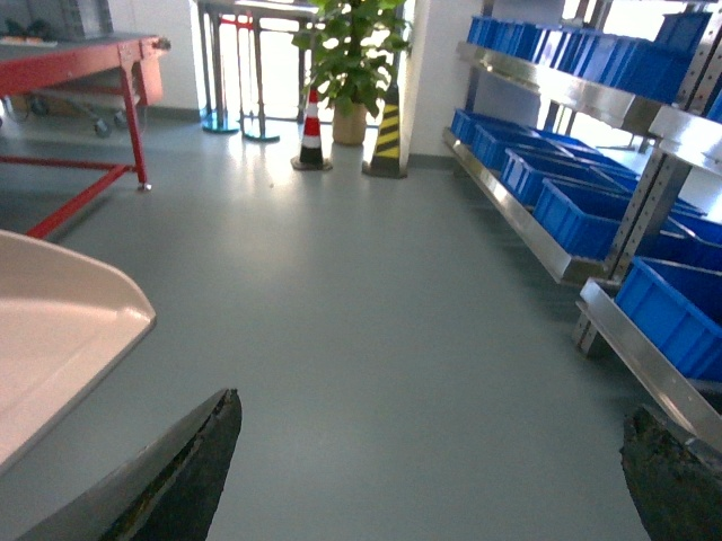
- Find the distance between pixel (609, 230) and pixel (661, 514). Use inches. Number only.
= 70.5
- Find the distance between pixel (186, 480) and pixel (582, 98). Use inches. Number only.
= 70.7
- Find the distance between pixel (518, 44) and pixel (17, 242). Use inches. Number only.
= 92.2
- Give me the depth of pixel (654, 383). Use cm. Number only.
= 119.3
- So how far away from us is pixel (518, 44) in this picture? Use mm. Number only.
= 2127
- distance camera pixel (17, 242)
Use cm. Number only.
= 28.5
